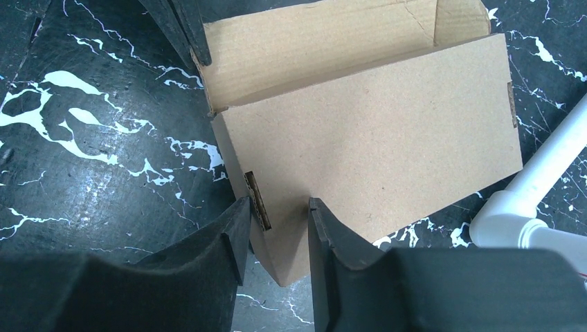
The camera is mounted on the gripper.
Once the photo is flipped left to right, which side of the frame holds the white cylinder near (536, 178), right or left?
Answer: left
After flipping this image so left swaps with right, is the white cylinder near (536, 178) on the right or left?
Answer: left
